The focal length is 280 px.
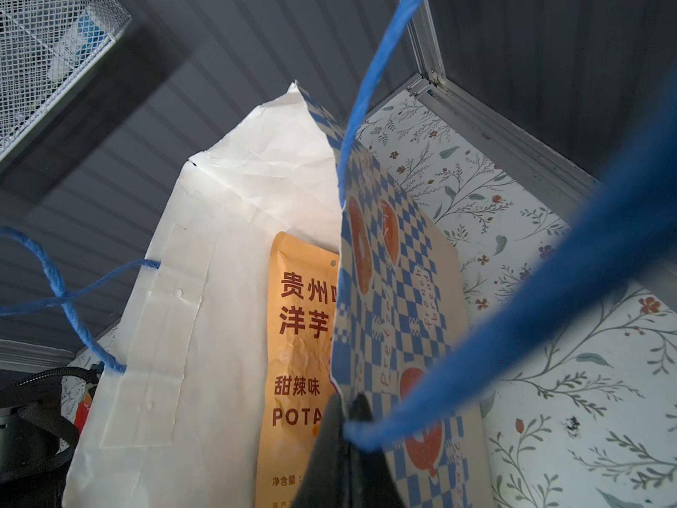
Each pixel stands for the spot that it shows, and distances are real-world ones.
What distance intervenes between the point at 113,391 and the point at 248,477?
0.118 meters

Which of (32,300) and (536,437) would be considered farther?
(32,300)

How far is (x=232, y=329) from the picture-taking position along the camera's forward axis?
0.884 feet

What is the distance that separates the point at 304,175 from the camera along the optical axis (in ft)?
0.800

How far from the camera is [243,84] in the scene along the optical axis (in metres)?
0.527

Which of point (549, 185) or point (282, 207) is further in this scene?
point (549, 185)

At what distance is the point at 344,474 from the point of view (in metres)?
0.067

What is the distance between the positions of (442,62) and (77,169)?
2.397 feet

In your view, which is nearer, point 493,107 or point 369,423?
point 369,423

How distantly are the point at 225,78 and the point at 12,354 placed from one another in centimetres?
86.1

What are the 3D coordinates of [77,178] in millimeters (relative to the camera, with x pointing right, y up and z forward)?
(-488, 133, 547)

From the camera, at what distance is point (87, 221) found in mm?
609

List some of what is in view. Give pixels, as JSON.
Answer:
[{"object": "blue cord handle", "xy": [573, 285]}]

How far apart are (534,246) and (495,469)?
9.04 inches

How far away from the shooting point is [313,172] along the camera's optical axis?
0.781 ft

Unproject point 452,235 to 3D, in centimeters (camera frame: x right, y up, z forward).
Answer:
(16.1, 2.5, 39.6)

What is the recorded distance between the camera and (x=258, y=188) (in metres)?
0.263

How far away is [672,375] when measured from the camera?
23.8 cm
